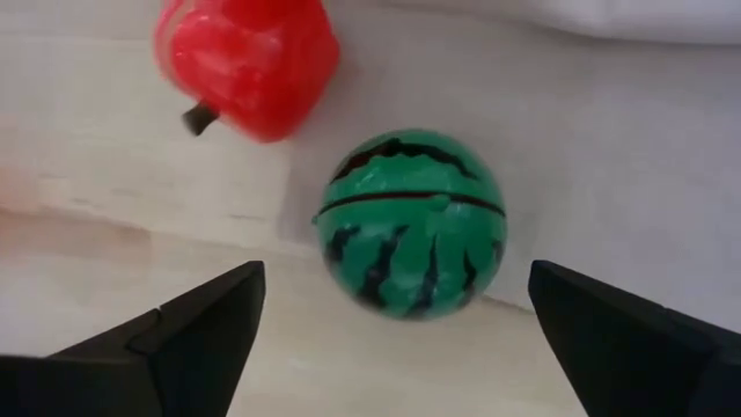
**If the robot must leave behind whichever item appears nearer the bottom of the photo, which of the green striped watermelon ball or the red apple does it take? Format: JSON**
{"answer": "the red apple"}

**If the red apple were shoved straight away from the green striped watermelon ball, which way would it slide in the camera's view, right or left? Format: JSON**
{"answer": "left"}

**Would moving the red apple rightward in the camera view bring it horizontally closer to the green striped watermelon ball? Format: JSON**
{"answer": "yes"}

**Measuring distance in pixels from the image's bottom edge, which of the red apple or the green striped watermelon ball is farther? Format: JSON**
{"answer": "the red apple"}

